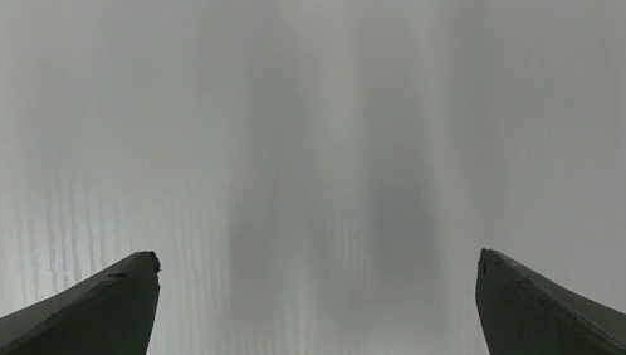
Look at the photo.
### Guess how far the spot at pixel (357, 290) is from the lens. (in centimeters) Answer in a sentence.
The spot at pixel (357, 290) appears at a camera distance of 20.4 cm.

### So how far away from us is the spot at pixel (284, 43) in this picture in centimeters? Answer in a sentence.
Along the camera's viewing axis, the spot at pixel (284, 43) is 20.7 cm out.

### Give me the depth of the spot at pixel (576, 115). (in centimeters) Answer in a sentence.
The spot at pixel (576, 115) has a depth from the camera of 21.4 cm.

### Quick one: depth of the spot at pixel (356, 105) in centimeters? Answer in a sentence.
The spot at pixel (356, 105) has a depth from the camera of 20.8 cm.

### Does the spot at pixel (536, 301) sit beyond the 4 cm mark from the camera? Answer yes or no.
Yes

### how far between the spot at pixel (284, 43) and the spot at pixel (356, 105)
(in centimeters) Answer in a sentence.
The real-world distance between the spot at pixel (284, 43) and the spot at pixel (356, 105) is approximately 3.6 cm.

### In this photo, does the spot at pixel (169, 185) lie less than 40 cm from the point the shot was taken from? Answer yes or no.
Yes

